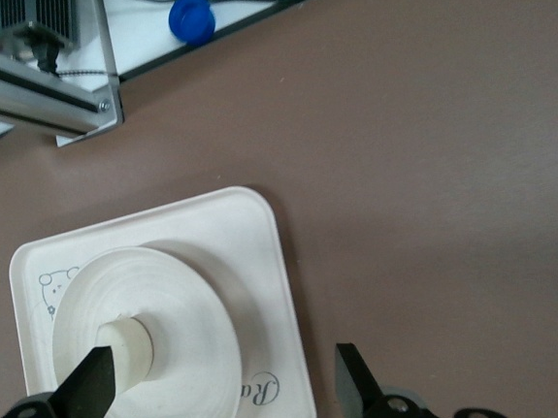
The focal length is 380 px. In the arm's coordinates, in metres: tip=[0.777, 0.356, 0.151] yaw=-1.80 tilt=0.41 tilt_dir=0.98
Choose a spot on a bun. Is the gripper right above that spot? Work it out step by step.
Bun: pixel (128, 347)
Going straight down, the gripper lands at: (305, 292)
Error right in the picture: about -0.150 m
Error up in the picture: about -0.051 m
Picture right, in the arm's axes = (cos(yaw), sin(yaw)) = (cos(-1.80), sin(-1.80)) = (-0.227, -0.974)
Picture up, in the arm's axes = (-sin(yaw), cos(yaw)) = (0.974, -0.227)
Move = error right * picture right + error up * picture up = -0.150 * (-0.227, -0.974) + (-0.051) * (0.974, -0.227) = (-0.016, 0.158) m
Goal = tip + move = (0.777, 0.356) + (-0.016, 0.158) = (0.761, 0.514) m
Distance to move = sqrt((-0.016)^2 + 0.158^2) = 0.159 m
Lined up (within 0.02 m)? 0.159 >= 0.02, so no
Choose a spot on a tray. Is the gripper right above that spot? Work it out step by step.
Tray: pixel (261, 263)
Going straight down, the gripper lands at: (305, 292)
Error right in the picture: about -0.035 m
Error up in the picture: about 0.024 m
Picture right, in the arm's axes = (cos(yaw), sin(yaw)) = (cos(-1.80), sin(-1.80)) = (-0.227, -0.974)
Picture up, in the arm's axes = (-sin(yaw), cos(yaw)) = (0.974, -0.227)
Move = error right * picture right + error up * picture up = -0.035 * (-0.227, -0.974) + 0.024 * (0.974, -0.227) = (0.031, 0.029) m
Goal = tip + move = (0.777, 0.356) + (0.031, 0.029) = (0.808, 0.385) m
Distance to move = sqrt(0.031^2 + 0.029^2) = 0.042 m
Lined up (within 0.02 m)? 0.042 >= 0.02, so no
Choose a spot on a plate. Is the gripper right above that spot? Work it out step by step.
Plate: pixel (188, 339)
Going straight down, the gripper lands at: (305, 292)
Error right in the picture: about -0.105 m
Error up in the picture: about -0.047 m
Picture right, in the arm's axes = (cos(yaw), sin(yaw)) = (cos(-1.80), sin(-1.80)) = (-0.227, -0.974)
Picture up, in the arm's axes = (-sin(yaw), cos(yaw)) = (0.974, -0.227)
Move = error right * picture right + error up * picture up = -0.105 * (-0.227, -0.974) + (-0.047) * (0.974, -0.227) = (-0.022, 0.113) m
Goal = tip + move = (0.777, 0.356) + (-0.022, 0.113) = (0.755, 0.469) m
Distance to move = sqrt((-0.022)^2 + 0.113^2) = 0.115 m
Lined up (within 0.02 m)? 0.115 >= 0.02, so no
